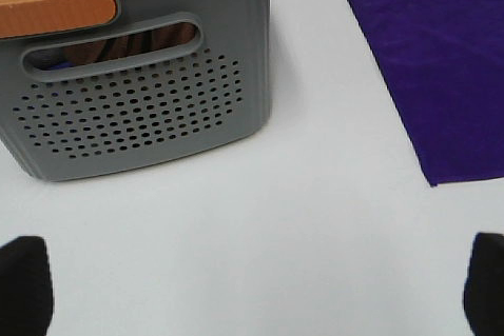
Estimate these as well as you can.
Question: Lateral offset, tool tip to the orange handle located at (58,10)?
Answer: left by 11.5 centimeters

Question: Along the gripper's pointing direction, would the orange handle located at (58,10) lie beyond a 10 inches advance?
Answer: nope

